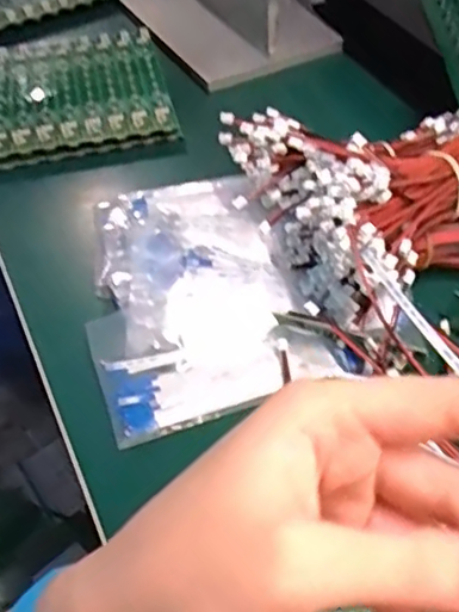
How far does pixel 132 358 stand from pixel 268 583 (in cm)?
24.1

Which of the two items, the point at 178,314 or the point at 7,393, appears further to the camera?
the point at 7,393

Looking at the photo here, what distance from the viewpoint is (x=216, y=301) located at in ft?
1.298

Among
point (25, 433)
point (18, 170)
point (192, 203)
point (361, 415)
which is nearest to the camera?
point (361, 415)

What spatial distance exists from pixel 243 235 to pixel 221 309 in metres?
0.053

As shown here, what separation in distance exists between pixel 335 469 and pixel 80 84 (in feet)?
1.555

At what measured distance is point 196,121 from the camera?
0.537 m

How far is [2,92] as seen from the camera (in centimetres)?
56.7

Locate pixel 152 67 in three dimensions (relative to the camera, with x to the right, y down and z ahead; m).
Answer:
(-0.063, -0.194, 0.585)

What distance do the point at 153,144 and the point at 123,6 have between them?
23.0 cm

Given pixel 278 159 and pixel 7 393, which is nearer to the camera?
pixel 278 159

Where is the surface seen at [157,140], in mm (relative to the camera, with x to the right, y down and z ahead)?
(-52, -121, 524)

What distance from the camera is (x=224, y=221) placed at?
42.3 cm

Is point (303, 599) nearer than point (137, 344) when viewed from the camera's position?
Yes

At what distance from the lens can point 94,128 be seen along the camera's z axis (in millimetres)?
518

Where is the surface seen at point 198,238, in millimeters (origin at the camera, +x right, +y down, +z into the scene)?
(-18, -39, 413)

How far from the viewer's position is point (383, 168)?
36.8 cm

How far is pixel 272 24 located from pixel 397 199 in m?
0.306

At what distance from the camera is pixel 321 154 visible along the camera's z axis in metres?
0.374

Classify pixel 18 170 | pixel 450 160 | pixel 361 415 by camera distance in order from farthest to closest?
pixel 18 170, pixel 450 160, pixel 361 415

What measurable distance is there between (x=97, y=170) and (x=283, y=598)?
0.418 m

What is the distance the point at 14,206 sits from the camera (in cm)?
51.8

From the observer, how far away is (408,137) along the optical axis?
0.433 meters
